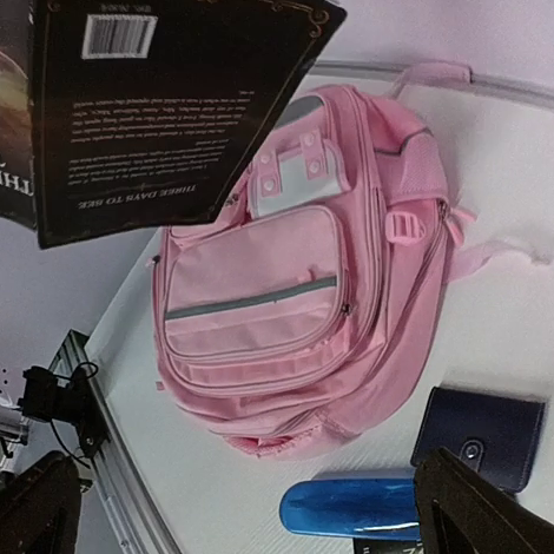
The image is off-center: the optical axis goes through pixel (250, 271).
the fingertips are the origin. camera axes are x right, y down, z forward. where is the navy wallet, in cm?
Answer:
[19.5, 7.9, 18.4]
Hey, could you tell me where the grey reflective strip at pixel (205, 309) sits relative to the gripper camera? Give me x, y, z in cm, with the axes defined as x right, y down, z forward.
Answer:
[-4.8, 3.9, 42.7]
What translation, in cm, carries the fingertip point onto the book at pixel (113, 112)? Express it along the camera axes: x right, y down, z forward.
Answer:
[-7.3, -13.4, 9.7]
